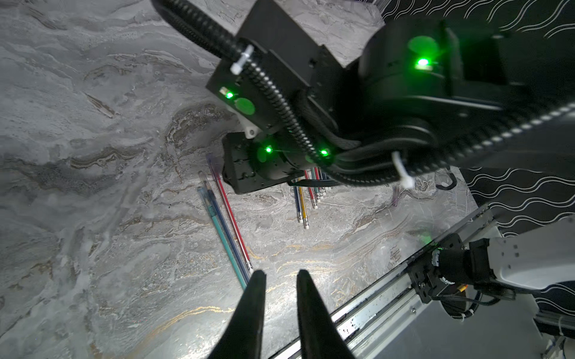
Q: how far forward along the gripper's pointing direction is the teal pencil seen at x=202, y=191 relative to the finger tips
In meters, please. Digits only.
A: 0.212
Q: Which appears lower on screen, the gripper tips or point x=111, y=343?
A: point x=111, y=343
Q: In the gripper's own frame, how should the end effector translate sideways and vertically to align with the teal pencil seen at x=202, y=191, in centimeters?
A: left 12.9, down 8.7
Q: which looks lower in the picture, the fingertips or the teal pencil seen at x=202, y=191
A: the fingertips
